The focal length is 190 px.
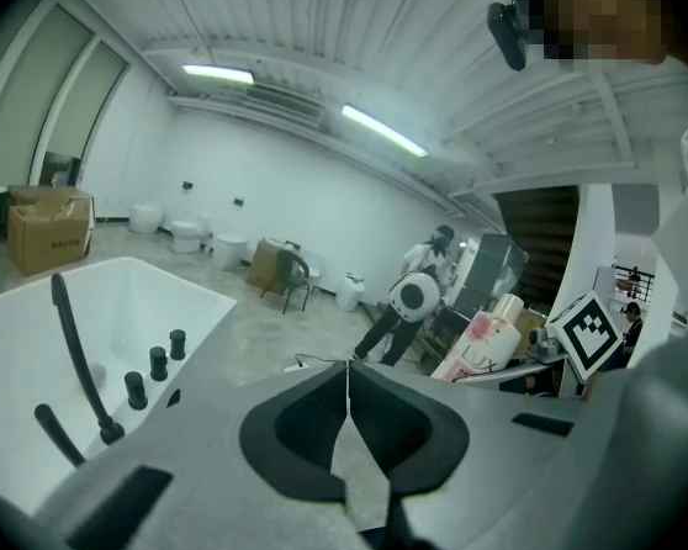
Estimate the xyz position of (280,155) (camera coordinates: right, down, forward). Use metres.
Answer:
(-1.169, -2.196, 2.973)

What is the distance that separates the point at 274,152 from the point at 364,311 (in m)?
3.476

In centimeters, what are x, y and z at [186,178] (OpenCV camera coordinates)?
(-303.1, -186.0, 269.3)

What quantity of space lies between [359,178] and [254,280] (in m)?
2.646

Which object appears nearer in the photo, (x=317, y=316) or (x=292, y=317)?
(x=292, y=317)

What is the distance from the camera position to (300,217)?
3.320 m

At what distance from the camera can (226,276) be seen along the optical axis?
8.073ft

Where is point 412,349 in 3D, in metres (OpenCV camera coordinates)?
(1.070, 1.172, 2.717)

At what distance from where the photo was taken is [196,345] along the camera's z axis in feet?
1.697

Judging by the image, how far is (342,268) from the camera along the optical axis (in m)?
3.683

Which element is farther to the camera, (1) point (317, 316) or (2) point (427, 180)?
(2) point (427, 180)

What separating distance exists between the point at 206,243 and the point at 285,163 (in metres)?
2.126

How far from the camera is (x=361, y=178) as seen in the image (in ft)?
10.953

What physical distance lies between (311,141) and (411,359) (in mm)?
4011

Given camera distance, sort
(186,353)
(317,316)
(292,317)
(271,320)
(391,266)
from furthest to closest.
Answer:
(391,266)
(317,316)
(292,317)
(271,320)
(186,353)

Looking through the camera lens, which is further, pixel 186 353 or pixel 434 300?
pixel 434 300

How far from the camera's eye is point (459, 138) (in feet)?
6.087

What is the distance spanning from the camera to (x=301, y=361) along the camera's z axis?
1457 mm

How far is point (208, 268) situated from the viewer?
2444 millimetres

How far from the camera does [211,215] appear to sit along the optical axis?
2.980 metres

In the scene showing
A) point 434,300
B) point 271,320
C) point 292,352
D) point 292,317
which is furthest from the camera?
point 292,317

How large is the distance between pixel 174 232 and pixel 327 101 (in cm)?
300.4

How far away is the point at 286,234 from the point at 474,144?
10.815 feet
